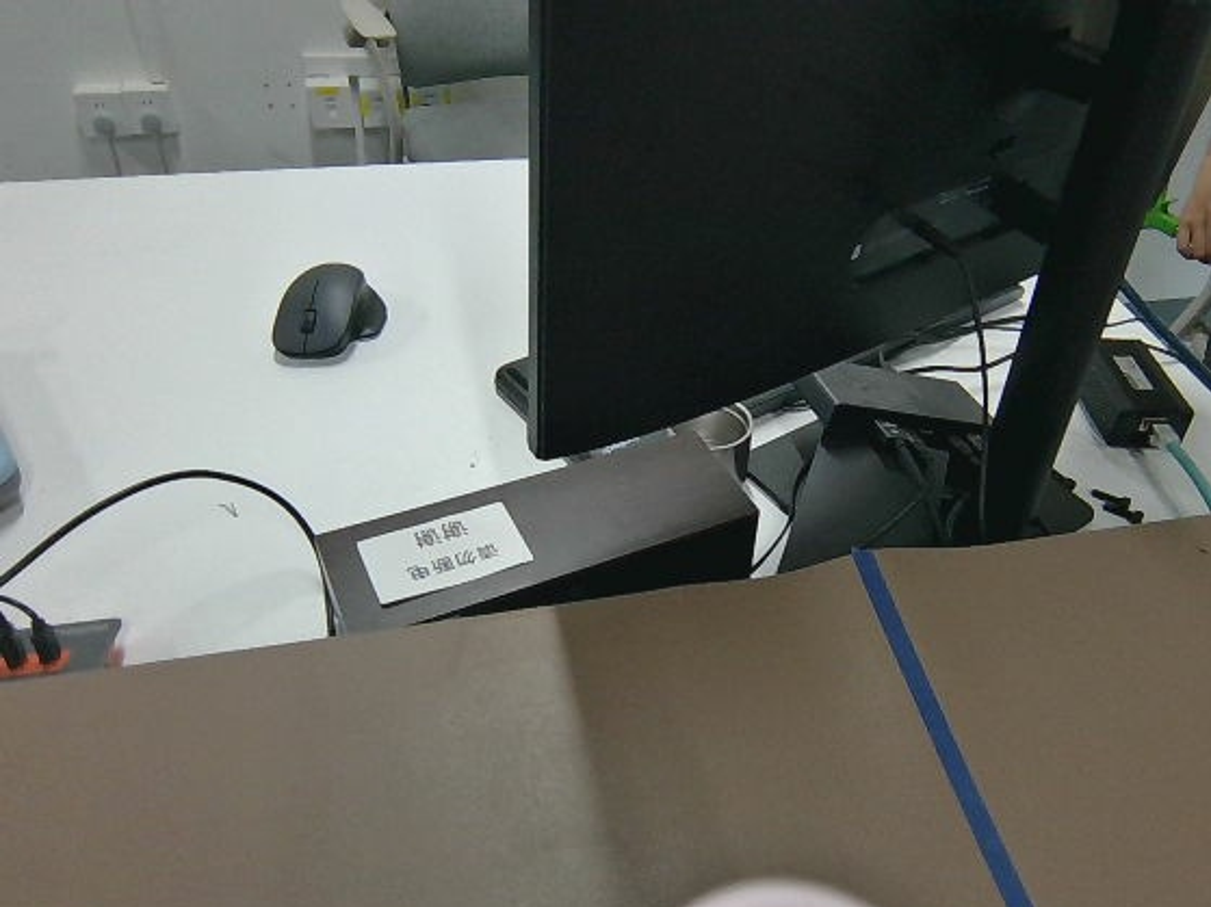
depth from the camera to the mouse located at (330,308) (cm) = 74.6
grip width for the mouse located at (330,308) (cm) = 7.8
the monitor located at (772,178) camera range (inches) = 16.9
